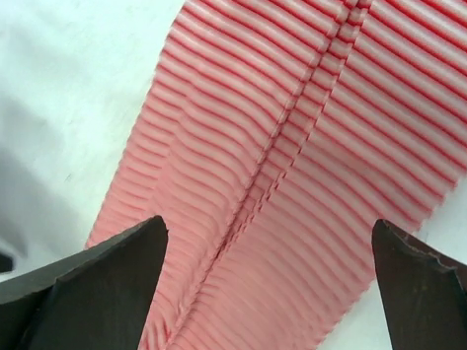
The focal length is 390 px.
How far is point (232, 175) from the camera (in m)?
0.25
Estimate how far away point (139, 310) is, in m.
0.12
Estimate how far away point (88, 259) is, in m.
0.10
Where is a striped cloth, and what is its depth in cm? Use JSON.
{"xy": [336, 81], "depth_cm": 21.4}
